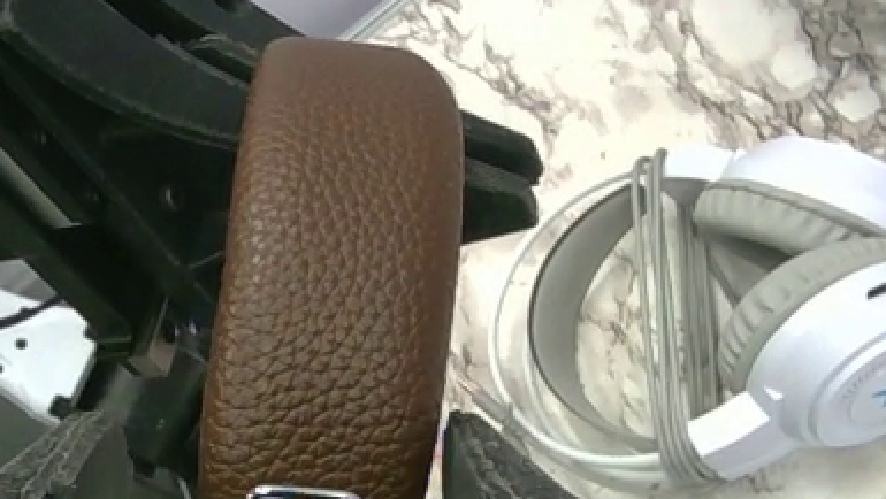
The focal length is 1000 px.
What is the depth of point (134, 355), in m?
0.240
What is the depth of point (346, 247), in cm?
13.5
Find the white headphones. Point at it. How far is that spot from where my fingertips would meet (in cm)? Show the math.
Where the fingertips would meet: pixel (281, 432), depth ≈ 14.9 cm
White headphones: pixel (850, 332), depth ≈ 40.8 cm
Ahead = object depth - fingertip depth = 40.8 - 14.9 = 25.9 cm
Right of the fingertips ≈ 22.5 cm
Down from the fingertips ≈ -0.8 cm
Total distance = √(ahead² + right² + down²) = √(25.9² + 22.5² + (-0.8)²) = 34.3 cm
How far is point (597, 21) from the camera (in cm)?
65.6
